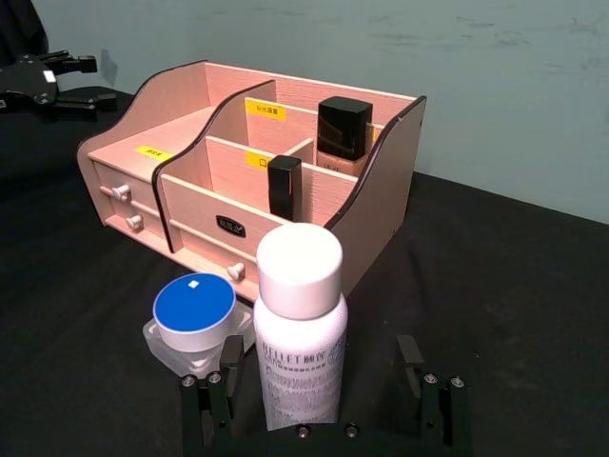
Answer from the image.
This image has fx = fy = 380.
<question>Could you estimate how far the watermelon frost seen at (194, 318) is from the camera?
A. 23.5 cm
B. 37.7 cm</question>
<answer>A</answer>
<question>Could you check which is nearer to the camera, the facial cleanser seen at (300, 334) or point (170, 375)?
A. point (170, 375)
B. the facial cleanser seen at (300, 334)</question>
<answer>B</answer>
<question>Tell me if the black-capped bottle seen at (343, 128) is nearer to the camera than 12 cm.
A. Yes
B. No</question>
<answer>B</answer>
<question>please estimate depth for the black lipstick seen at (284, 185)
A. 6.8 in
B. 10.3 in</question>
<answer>B</answer>
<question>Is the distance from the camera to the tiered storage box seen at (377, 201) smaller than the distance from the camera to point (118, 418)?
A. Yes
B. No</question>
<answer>B</answer>
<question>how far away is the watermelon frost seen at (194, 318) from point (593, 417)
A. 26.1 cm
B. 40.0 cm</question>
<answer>A</answer>
